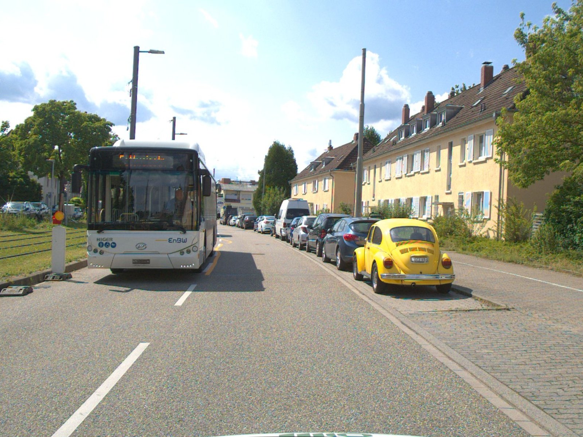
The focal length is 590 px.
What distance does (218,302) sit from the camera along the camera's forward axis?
34.8 ft

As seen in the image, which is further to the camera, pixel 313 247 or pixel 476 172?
pixel 476 172

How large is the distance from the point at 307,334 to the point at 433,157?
30.4m

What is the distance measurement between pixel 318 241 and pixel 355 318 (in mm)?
13628

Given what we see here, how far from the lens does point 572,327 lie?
8.23 metres

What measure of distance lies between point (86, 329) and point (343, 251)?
949cm

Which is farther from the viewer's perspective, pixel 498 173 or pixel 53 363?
pixel 498 173

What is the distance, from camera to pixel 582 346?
22.9ft

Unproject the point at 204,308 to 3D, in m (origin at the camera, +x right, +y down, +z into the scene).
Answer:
(-1.47, 1.44, 9.91)

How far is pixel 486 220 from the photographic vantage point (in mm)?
28175

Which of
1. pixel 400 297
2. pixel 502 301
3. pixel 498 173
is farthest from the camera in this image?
pixel 498 173

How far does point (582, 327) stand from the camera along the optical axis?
26.9 feet

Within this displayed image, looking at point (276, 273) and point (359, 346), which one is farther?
point (276, 273)

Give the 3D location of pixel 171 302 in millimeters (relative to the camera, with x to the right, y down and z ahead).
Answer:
(-2140, 1432, 10541)

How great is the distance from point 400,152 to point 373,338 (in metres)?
36.7

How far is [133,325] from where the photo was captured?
27.4 ft

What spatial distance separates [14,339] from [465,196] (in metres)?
27.6

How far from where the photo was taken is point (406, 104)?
173 feet

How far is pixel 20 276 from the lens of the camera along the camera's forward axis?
43.0ft

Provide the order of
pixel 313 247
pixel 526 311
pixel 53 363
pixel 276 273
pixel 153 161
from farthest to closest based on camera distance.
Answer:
pixel 313 247
pixel 276 273
pixel 153 161
pixel 526 311
pixel 53 363

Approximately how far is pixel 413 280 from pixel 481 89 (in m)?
29.4

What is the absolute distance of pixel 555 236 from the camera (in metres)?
20.6

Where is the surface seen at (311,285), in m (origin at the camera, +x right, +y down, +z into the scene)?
(0.45, 1.46, 13.36)
